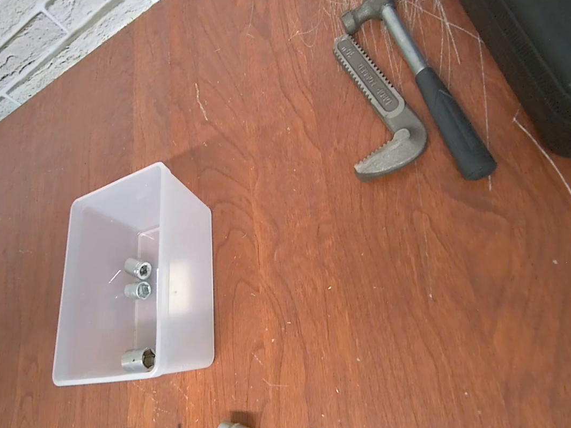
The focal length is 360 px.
What's nearer the camera in this picture, the hammer @ (417, 68) or the spot at pixel (498, 345)?
spot at pixel (498, 345)
Give me the direct distance from the spot at pixel (498, 345) to the hammer @ (417, 68). Report lengths in mm. Leave out the unit.
172
Distance from the spot at pixel (418, 425) to the spot at pixel (267, 260)? Report lengths in mm. Leave out the unit.
144
Report the point-to-point distance between the spot at pixel (202, 131) and the spot at pixel (549, 365). Report lengths in mm. Leave out the unit.
320
Which sits closer to the camera, the spot at pixel (418, 425) or the spot at pixel (267, 260), in this frame?
spot at pixel (418, 425)
